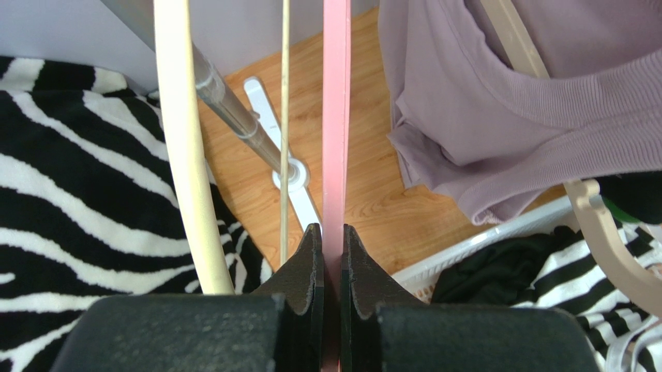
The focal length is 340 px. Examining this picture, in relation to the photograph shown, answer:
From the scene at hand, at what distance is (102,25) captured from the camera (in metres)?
0.419

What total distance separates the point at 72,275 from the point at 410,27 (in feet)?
1.435

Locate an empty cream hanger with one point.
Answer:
[183, 155]

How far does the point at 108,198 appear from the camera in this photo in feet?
1.292

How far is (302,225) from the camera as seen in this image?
21.20 inches

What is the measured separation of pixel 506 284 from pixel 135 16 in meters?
0.486

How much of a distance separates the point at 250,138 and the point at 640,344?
0.510 m

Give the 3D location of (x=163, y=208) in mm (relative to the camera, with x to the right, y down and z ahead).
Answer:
(-222, 25, 429)

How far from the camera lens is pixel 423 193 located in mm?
541

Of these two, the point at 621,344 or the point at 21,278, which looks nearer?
the point at 21,278

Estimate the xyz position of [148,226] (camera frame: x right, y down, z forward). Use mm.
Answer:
(-229, 46, 408)

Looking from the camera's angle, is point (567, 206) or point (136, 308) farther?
point (567, 206)

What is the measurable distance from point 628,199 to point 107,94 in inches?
23.50

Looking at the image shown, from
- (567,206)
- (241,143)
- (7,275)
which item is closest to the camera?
(7,275)

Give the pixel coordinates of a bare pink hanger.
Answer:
(335,117)

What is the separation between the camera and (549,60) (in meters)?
0.179

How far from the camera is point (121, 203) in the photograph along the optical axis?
1.314ft

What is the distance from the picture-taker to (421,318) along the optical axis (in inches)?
1.29

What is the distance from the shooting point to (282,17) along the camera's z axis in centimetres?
53.1
